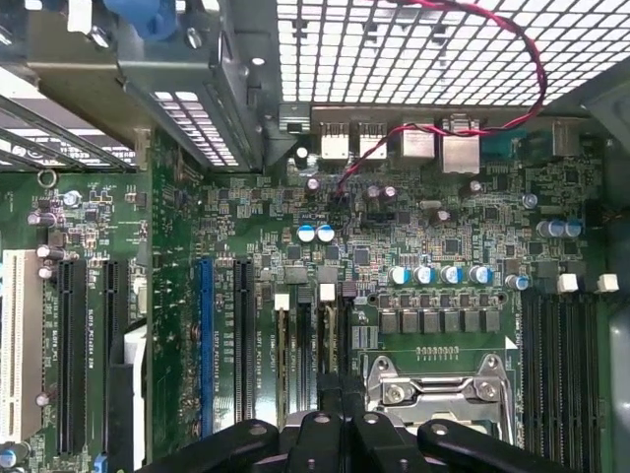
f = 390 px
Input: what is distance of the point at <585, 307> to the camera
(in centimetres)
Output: 19.4 cm.
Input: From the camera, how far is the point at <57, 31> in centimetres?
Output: 8.4 cm.
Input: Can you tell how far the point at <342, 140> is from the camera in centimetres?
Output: 18.0 cm.
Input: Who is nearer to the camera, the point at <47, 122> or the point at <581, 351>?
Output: The point at <47, 122>.
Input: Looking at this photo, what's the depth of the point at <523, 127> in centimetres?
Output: 18.3 cm.
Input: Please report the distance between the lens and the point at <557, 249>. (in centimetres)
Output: 20.0 cm.
